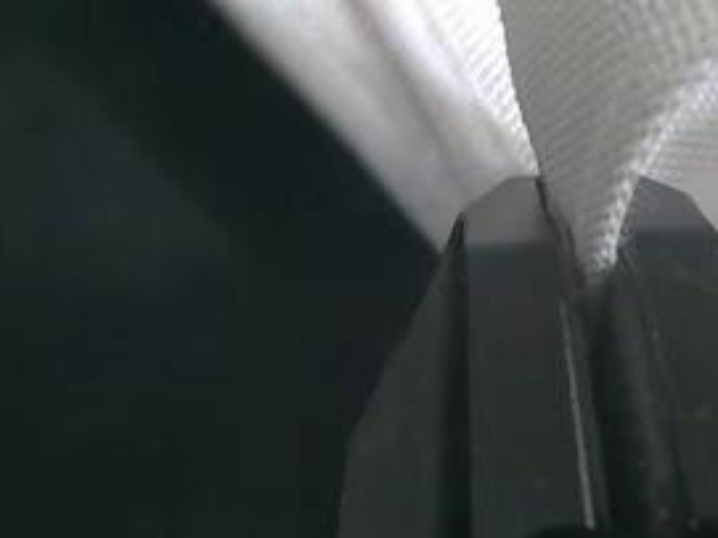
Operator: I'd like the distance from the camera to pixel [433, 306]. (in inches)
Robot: 2.8 in.
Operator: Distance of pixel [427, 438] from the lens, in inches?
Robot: 2.5 in or so.
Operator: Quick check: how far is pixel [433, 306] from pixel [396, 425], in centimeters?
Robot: approx 0.9 cm
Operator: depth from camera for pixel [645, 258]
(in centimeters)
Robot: That's 6.9 cm.
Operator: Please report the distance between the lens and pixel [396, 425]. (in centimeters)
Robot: About 6.6 cm.
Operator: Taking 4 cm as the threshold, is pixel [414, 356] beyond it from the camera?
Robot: Yep
